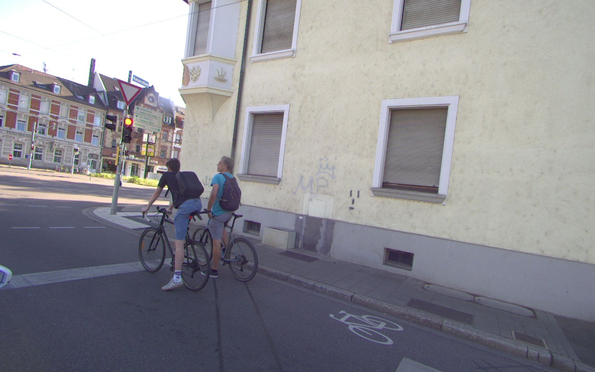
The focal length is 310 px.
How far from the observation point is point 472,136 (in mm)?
5910

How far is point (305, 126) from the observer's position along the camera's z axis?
7828mm

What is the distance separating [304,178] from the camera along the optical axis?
7795 mm

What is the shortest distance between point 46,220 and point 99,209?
11.1ft

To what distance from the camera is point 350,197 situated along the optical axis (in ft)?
23.3

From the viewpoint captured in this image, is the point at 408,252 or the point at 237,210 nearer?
the point at 237,210

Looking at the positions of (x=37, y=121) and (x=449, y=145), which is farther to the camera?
(x=37, y=121)

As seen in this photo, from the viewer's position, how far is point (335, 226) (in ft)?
23.5

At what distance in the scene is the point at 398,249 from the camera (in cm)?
641

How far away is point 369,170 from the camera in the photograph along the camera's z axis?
6.91 metres

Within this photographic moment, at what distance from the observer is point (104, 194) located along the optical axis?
17372 millimetres

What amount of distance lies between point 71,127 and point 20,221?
53.9 metres

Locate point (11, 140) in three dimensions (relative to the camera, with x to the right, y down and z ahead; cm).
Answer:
(-4146, -750, 4414)

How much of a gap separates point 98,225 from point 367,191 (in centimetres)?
714

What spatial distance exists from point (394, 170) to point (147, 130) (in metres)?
8.57

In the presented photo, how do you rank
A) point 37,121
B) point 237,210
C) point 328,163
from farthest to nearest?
point 37,121 → point 328,163 → point 237,210

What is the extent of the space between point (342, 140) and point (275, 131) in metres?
2.18

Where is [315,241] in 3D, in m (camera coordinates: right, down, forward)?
(0.39, 1.10, 7.44)

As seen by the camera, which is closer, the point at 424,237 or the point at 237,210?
the point at 237,210

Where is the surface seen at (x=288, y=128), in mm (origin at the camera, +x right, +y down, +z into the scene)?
(-269, -1677, 8059)

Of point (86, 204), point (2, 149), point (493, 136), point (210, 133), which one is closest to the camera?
point (493, 136)

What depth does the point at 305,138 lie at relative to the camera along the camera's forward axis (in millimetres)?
7816

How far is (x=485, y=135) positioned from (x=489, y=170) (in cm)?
66
